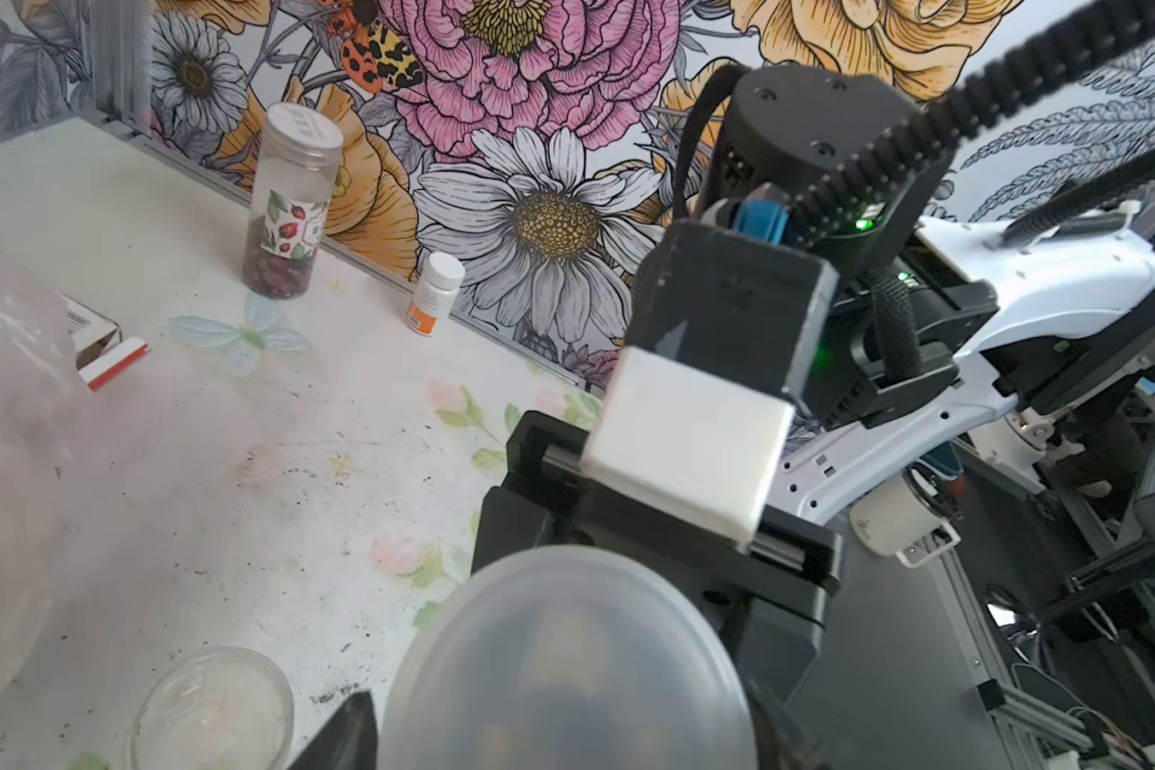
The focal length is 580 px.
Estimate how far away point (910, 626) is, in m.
0.75
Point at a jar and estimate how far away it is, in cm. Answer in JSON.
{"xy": [299, 153], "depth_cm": 49.4}
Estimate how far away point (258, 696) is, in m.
0.22
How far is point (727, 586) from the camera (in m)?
0.15
